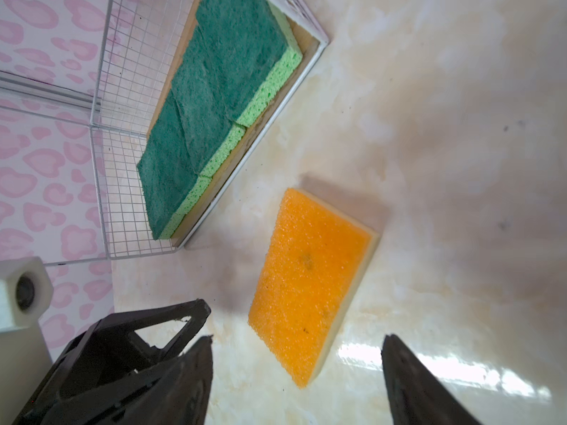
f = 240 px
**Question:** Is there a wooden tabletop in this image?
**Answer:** no

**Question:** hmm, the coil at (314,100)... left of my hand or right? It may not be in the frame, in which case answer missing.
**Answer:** missing

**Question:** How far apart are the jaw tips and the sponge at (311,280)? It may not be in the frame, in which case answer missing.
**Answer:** ~6.3 cm

